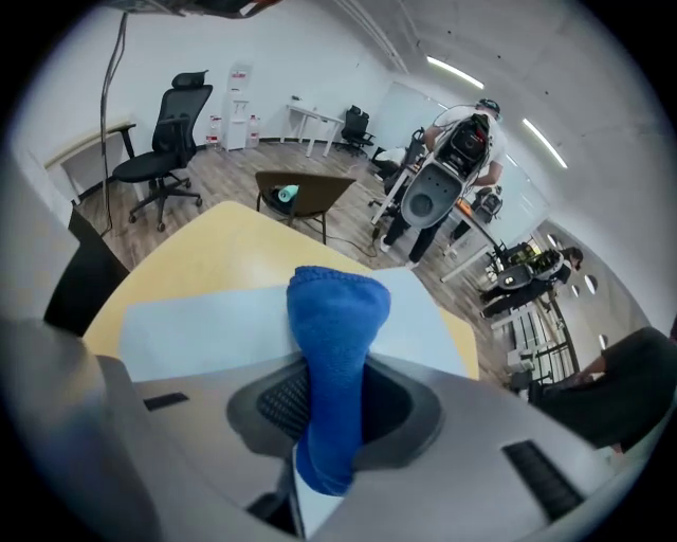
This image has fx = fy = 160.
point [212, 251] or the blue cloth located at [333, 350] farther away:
Point [212, 251].
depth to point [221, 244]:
0.21 m.
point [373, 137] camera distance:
3.80 m.
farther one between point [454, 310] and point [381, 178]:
Point [381, 178].
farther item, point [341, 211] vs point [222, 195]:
Point [341, 211].
